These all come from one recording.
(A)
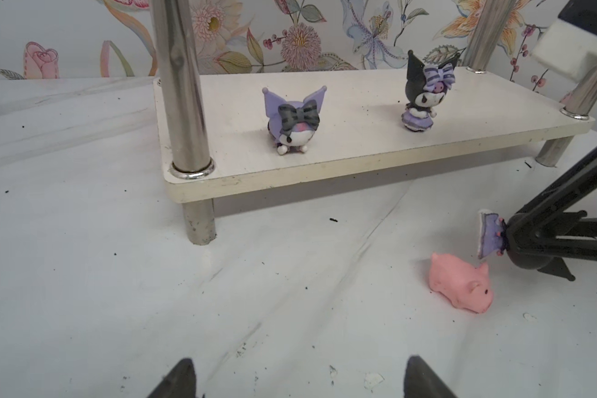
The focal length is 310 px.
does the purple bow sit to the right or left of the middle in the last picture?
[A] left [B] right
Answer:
[B]
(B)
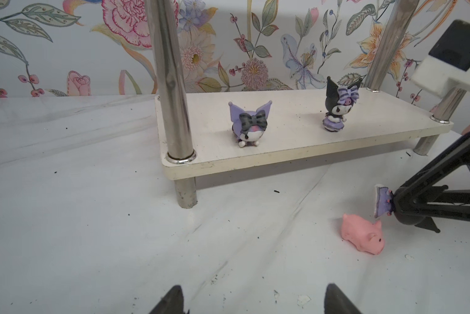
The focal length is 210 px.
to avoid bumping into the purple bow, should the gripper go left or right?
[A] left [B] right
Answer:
[A]
